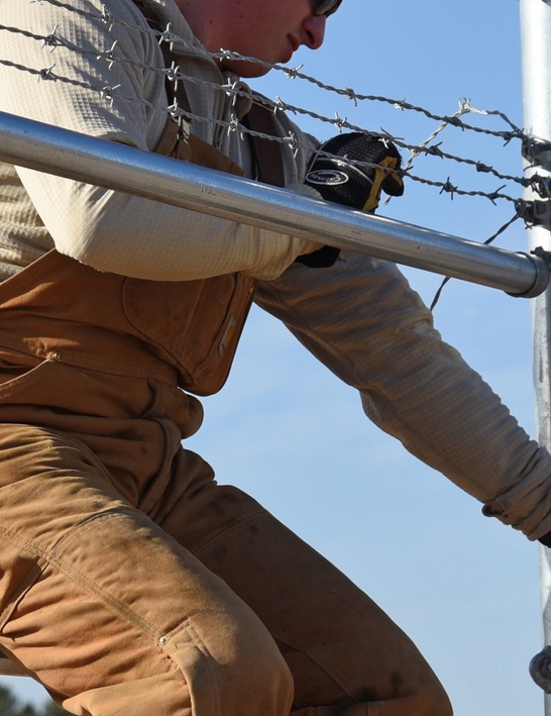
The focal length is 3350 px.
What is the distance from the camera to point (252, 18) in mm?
6134

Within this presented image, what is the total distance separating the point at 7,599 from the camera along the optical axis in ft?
15.8

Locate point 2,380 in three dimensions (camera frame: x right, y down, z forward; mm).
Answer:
(-426, 35, 5243)

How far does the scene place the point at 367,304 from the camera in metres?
6.49

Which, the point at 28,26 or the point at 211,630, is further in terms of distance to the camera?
the point at 28,26

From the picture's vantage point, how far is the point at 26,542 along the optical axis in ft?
15.8

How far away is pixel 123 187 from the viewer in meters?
4.21

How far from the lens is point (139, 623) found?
14.9 ft

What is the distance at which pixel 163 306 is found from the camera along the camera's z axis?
5.51 m

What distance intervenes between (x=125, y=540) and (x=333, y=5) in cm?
187

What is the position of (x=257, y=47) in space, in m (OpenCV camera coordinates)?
(-0.03, -0.57, 6.17)

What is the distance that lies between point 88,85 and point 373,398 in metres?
1.85

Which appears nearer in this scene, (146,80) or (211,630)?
(211,630)

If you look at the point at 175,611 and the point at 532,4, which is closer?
the point at 175,611

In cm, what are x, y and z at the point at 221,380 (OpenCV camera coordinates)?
(-10, 4, 595)

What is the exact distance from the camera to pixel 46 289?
527cm

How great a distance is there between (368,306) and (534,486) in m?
0.80

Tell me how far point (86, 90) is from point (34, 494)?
624mm

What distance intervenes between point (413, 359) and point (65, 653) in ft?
6.22

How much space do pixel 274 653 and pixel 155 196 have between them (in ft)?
2.34

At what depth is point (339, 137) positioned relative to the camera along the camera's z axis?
553 centimetres
